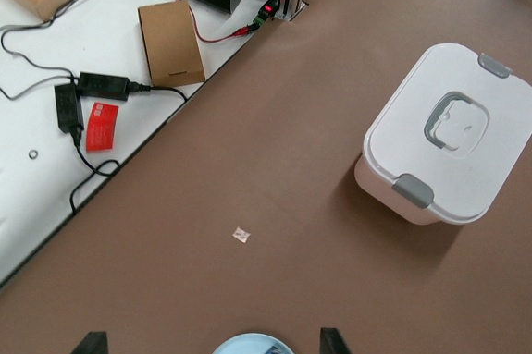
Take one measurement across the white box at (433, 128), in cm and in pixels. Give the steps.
Actual span ≈ 23.4 cm
Endpoints: (390, 99), (506, 176)
Apparent span = √((506 - 390)² + (176 - 99)²) = 139 px
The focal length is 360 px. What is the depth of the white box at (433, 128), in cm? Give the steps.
Distance from the camera = focal length · actual span / apparent span = 360 · 23.4 / 139 = 60.6 cm
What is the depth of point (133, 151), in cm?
76.3
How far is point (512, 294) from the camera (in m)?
0.701
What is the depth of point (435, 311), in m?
0.688
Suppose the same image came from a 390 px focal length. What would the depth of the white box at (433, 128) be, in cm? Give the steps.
Distance from the camera = focal length · actual span / apparent span = 390 · 23.4 / 139 = 65.7 cm
